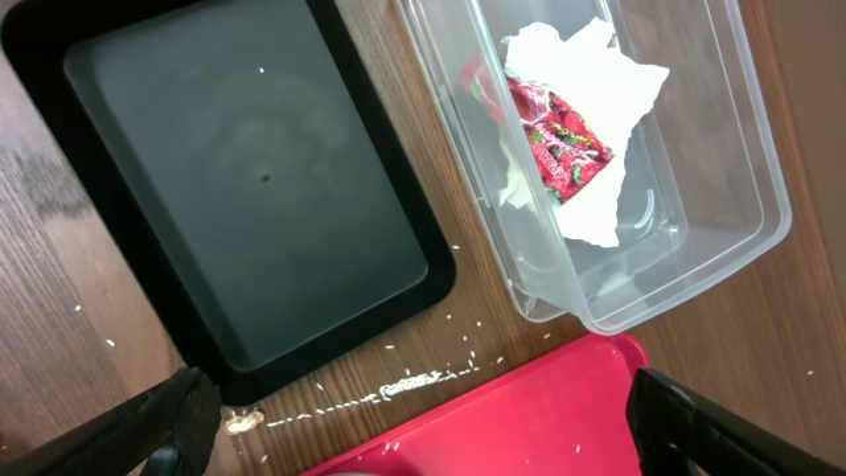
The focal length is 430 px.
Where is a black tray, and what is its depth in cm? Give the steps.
Position in the image: (194, 93)
Opposite edges: (104, 220), (366, 77)
Span in the image = sqrt((366 - 104)^2 + (220 - 77)^2) = 298 px
Physical span ≈ 20.3 cm
Distance from the camera = focal length * physical span / span in the image = 430 * 20.3 / 298 = 29.3 cm
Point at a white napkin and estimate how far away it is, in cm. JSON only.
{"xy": [610, 86], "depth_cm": 33.8}
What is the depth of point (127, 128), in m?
0.29
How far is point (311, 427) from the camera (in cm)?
32.6
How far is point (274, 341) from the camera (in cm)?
31.7
